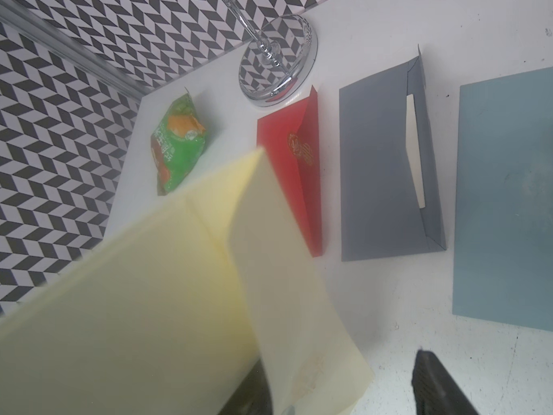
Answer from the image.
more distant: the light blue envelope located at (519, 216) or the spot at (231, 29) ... The spot at (231, 29).
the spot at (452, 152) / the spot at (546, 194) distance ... 9 cm.
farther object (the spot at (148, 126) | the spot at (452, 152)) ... The spot at (148, 126).
